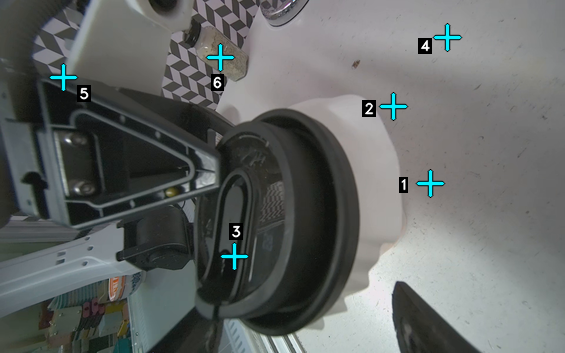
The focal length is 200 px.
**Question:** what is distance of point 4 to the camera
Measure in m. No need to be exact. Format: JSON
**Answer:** {"value_m": 0.21}

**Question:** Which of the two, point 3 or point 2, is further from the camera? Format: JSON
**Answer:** {"value": "point 2"}

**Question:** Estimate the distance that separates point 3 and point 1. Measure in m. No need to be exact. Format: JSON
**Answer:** {"value_m": 0.20}

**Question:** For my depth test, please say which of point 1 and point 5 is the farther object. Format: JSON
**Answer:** {"value": "point 1"}

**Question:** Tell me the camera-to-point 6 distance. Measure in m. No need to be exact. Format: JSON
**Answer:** {"value_m": 0.37}

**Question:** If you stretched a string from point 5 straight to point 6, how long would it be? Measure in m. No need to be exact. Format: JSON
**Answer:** {"value_m": 0.35}

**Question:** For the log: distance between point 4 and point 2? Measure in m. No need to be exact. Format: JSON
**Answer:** {"value_m": 0.08}

